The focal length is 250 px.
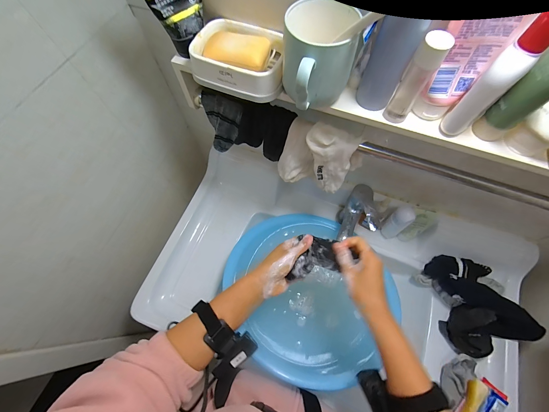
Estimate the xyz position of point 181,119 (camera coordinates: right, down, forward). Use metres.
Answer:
(-0.242, -0.226, 0.637)

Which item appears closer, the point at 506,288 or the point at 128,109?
the point at 128,109

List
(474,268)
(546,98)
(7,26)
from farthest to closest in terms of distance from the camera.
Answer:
(474,268)
(7,26)
(546,98)

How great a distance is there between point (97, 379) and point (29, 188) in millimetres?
309

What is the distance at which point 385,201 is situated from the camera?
53.6 cm

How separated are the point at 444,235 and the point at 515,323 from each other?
0.21 meters

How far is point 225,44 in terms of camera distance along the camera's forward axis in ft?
1.04

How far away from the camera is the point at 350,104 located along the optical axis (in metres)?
0.32

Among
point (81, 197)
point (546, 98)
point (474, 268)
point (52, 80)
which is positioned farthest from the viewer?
point (474, 268)

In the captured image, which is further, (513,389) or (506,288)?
(506,288)

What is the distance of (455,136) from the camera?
0.976ft

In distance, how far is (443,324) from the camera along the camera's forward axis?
1.833 feet

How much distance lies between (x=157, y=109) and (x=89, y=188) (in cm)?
22.5

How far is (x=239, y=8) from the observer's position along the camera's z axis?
396 mm

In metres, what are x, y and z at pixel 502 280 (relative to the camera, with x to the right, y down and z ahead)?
(0.520, 0.170, 0.559)

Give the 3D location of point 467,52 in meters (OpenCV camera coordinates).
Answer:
(0.192, -0.152, 0.244)

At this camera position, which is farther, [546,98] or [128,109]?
[128,109]

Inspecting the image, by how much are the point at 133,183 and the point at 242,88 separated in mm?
398

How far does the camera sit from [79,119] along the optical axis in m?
0.41

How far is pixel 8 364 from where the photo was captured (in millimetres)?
443

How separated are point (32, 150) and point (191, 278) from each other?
0.40 m

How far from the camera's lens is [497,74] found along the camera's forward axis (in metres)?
0.23

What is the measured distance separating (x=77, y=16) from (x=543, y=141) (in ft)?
2.00
